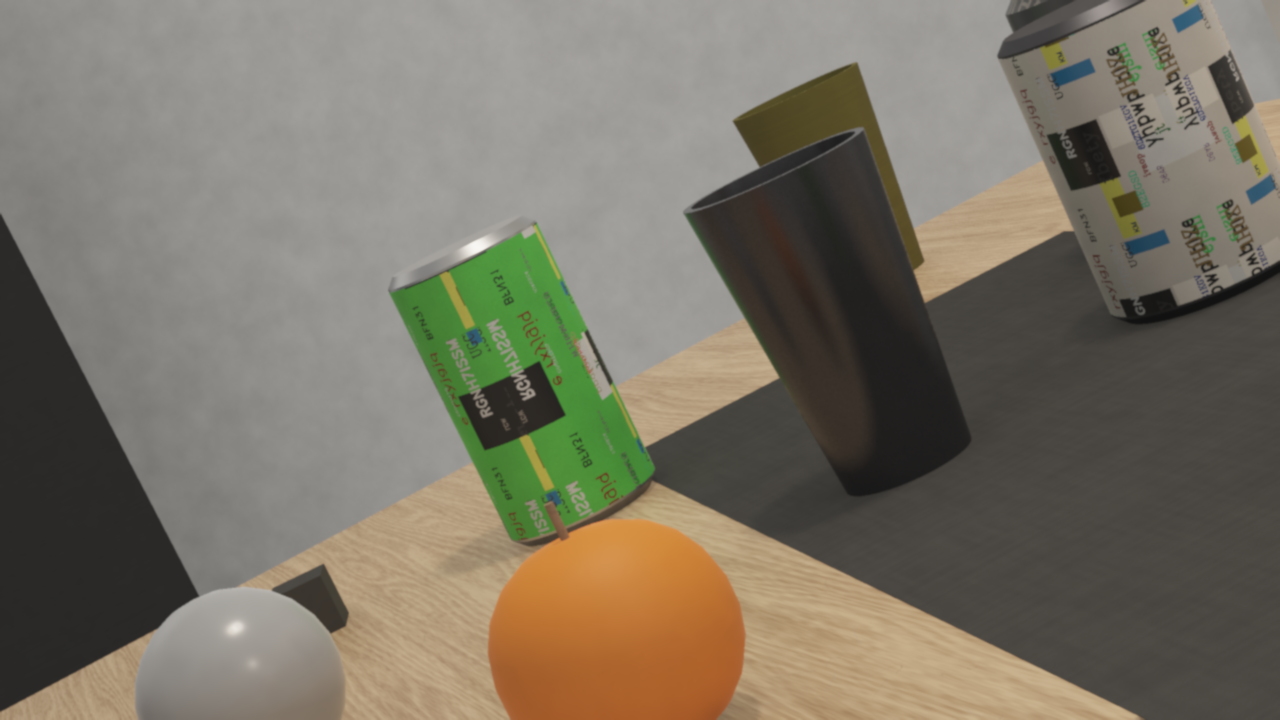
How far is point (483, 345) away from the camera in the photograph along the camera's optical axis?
834 millimetres

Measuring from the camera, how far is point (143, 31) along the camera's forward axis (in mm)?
3297

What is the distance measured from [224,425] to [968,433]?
9.242 feet

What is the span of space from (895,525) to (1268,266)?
6.93 inches

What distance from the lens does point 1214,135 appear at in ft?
2.360

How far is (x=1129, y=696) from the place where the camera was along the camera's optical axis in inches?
17.58

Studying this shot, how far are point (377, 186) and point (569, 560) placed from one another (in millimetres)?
2823

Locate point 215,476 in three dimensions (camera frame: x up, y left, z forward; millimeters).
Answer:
(-188, 683, 3432)

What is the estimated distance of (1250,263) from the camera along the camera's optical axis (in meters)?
0.724

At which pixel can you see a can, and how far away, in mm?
[523, 380], 836 mm

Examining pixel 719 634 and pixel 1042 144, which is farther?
pixel 1042 144

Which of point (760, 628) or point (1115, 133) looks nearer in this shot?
point (760, 628)

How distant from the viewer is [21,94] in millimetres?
3338

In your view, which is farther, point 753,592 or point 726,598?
point 753,592

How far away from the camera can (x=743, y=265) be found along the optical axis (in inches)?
26.84

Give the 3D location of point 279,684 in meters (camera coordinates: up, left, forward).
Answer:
(-0.100, 0.111, 0.656)

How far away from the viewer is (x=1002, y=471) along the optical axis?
65.4cm

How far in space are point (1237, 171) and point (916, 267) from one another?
36.7 centimetres
